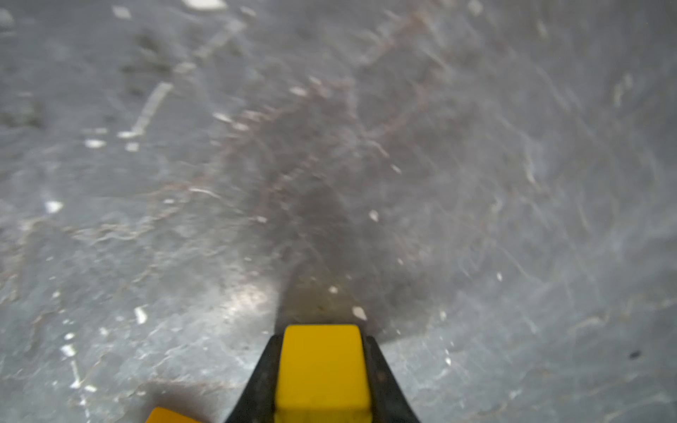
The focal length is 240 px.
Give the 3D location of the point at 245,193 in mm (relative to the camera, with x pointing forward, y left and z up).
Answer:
(78, 27, 6)

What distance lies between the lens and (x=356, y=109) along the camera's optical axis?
71 mm

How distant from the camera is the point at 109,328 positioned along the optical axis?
0.306 feet

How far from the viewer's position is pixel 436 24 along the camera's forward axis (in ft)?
0.212

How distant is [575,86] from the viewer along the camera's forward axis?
0.231ft

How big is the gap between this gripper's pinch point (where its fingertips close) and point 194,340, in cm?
5.5

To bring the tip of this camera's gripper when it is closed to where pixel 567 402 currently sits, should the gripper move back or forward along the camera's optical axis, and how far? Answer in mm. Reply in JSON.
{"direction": "forward", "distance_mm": 18}

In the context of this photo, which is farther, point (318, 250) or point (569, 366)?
point (569, 366)

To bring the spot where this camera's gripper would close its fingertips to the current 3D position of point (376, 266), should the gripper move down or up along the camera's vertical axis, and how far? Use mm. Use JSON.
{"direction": "up", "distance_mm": 32}

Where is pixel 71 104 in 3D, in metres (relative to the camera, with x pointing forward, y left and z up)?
(0.068, 0.074, 0.029)

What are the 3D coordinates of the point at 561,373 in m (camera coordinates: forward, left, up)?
(0.108, -0.106, -0.068)

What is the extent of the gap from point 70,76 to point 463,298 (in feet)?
0.473

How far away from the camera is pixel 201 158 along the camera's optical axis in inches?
2.91

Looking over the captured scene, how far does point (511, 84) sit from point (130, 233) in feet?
0.423

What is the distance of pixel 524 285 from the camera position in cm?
9.2

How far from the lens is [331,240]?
0.084 meters

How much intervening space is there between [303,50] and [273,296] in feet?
0.254

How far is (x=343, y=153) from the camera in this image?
0.075 m

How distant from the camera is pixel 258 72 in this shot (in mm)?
67

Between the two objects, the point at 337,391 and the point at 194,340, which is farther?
the point at 194,340

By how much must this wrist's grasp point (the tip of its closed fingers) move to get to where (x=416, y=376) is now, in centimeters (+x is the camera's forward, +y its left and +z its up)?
(1.0, -3.9, -1.8)

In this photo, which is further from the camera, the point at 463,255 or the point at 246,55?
the point at 463,255

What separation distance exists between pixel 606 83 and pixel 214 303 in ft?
0.476
